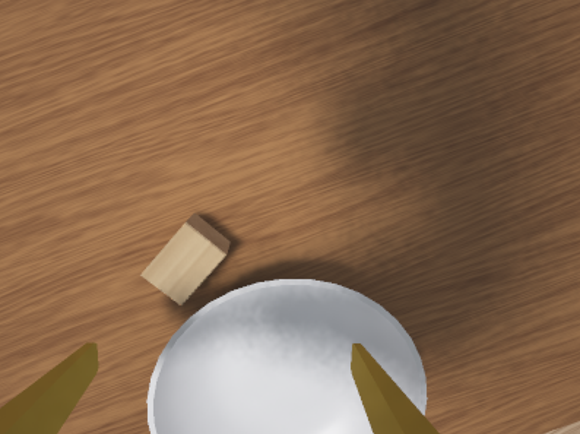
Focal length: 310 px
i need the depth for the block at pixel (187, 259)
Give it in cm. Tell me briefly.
From the lens, the block at pixel (187, 259) is about 15 cm away.
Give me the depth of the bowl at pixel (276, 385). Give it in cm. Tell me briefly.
The distance between the lens and the bowl at pixel (276, 385) is 19 cm.
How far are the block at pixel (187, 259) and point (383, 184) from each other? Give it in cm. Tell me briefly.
The 3D distance between the block at pixel (187, 259) and point (383, 184) comes to 11 cm.
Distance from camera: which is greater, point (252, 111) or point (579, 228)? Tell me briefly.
Between point (252, 111) and point (579, 228), the one lying at greater depth is point (579, 228).
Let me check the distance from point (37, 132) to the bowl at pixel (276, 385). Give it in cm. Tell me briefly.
The vector from point (37, 132) to the bowl at pixel (276, 385) has a length of 19 cm.
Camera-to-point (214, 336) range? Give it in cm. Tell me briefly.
In this image, the depth of point (214, 336) is roughly 17 cm.
